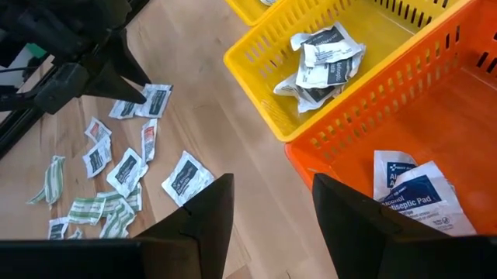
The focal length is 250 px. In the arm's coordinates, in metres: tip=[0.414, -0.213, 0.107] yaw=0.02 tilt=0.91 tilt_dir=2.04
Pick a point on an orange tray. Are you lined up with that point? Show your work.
Orange tray: pixel (420, 111)
Spot straight below the gripper: (336, 214)
Offset right in the picture ≈ 0.072 m
Offset up in the picture ≈ 0.069 m
Picture right, in the arm's axes = (cos(yaw), sin(yaw)) = (cos(0.02), sin(0.02)) = (1.000, 0.020)
Picture up, in the arm's axes = (-sin(yaw), cos(yaw)) = (-0.020, 1.000)
Move = offset right × picture right + offset up × picture up = 0.072 × (1.000, 0.020) + 0.069 × (-0.020, 1.000) = (0.071, 0.070) m
Goal = tip + move = (0.414, -0.213) + (0.071, 0.070) = (0.485, -0.143) m
Distance to move = √(0.071² + 0.070²) = 0.100 m
Lined up (within 0.02 m)? 0.100 ≥ 0.02, so no
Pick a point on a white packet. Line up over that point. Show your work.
White packet: pixel (190, 177)
Spot straight below the gripper: (336, 214)
Offset right in the picture ≈ -0.151 m
Offset up in the picture ≈ 0.048 m
Picture right, in the arm's axes = (cos(yaw), sin(yaw)) = (cos(0.02), sin(0.02)) = (1.000, 0.020)
Picture up, in the arm's axes = (-sin(yaw), cos(yaw)) = (-0.020, 1.000)
Move = offset right × picture right + offset up × picture up = -0.151 × (1.000, 0.020) + 0.048 × (-0.020, 1.000) = (-0.152, 0.045) m
Goal = tip + move = (0.414, -0.213) + (-0.152, 0.045) = (0.262, -0.168) m
Distance to move = √((-0.152)² + 0.045²) = 0.159 m
Lined up before moving (within 0.02 m)? 0.159 ≥ 0.02, so no
